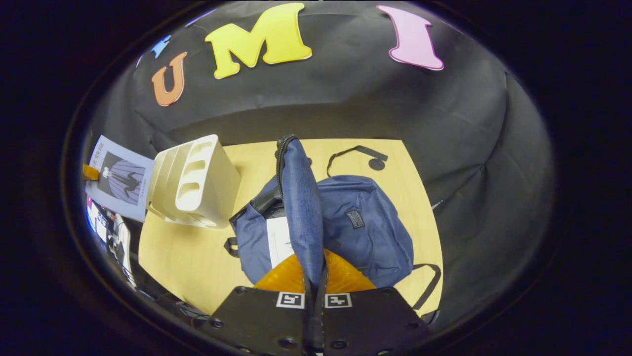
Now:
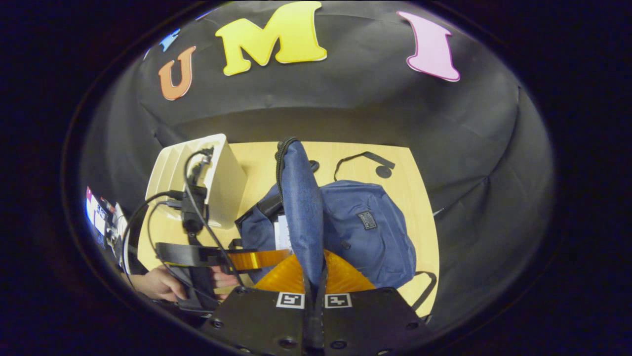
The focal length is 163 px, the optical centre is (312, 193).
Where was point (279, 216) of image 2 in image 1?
[273, 213]
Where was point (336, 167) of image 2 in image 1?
[328, 163]
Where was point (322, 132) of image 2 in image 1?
[312, 129]
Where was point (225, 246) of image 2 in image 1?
[220, 245]
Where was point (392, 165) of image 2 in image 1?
[385, 157]
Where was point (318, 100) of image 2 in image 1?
[306, 97]
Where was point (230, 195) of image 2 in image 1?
[224, 194]
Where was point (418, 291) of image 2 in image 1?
[422, 284]
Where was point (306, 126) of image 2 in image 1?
[297, 124]
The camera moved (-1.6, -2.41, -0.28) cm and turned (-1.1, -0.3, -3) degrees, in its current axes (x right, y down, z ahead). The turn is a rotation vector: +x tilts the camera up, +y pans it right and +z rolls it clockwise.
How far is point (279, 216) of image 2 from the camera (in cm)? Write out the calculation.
In image 1: (273, 213)
Lens distortion: small
Without the rotation = (273, 213) rotated by (1.1, 0.3, 3) degrees = (273, 208)
Disparity in y = 208 - 216 = -8 px, too small to triangulate
Depth by eye ≈ 40.5 cm
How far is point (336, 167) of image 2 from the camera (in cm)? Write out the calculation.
In image 1: (328, 163)
Lens distortion: small
Without the rotation = (328, 163) rotated by (1.1, 0.3, 3) degrees = (331, 161)
Disparity in y = 161 - 167 = -6 px, too small to triangulate
Depth by eye ≈ 51.5 cm
